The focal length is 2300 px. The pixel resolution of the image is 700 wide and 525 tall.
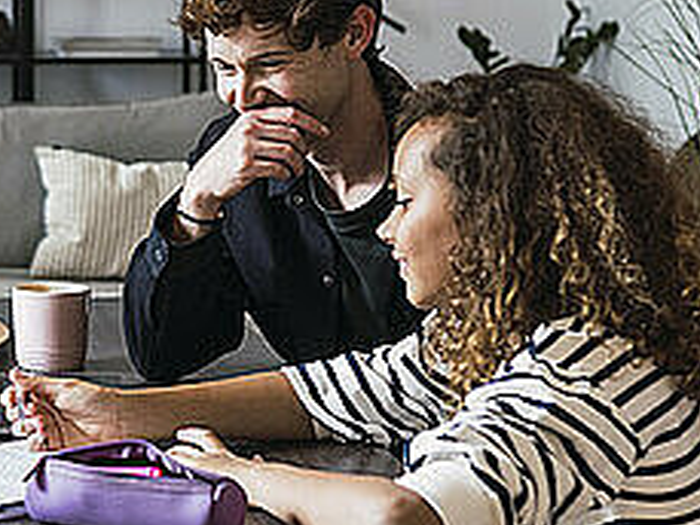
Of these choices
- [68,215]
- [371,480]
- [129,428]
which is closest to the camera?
[371,480]

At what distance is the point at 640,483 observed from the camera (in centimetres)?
187

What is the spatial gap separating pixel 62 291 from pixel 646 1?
388cm

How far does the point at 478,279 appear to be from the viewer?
6.38ft

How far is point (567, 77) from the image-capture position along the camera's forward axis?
203 centimetres

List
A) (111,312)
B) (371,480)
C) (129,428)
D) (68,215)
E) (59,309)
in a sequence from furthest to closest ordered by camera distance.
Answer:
(68,215), (111,312), (59,309), (129,428), (371,480)

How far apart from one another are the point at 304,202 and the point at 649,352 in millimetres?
813

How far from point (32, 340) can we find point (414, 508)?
36.9 inches

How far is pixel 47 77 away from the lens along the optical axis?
267 inches

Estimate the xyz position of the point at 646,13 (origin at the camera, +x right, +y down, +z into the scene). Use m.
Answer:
(0.78, -0.66, 6.18)

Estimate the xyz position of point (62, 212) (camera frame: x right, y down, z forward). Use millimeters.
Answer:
(-729, -128, 5808)

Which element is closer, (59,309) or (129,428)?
(129,428)

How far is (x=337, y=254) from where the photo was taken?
265cm

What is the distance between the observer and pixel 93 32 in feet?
22.1

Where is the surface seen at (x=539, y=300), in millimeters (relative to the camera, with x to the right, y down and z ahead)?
(157, 32, 1944)

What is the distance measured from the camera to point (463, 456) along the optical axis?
1.77m

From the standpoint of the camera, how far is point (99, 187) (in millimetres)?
5807

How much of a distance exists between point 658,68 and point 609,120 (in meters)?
4.13

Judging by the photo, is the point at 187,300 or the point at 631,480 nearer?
the point at 631,480

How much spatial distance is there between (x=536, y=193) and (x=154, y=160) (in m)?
4.10

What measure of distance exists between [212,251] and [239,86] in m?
0.20

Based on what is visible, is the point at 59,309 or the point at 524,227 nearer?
the point at 524,227

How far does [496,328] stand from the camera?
192cm
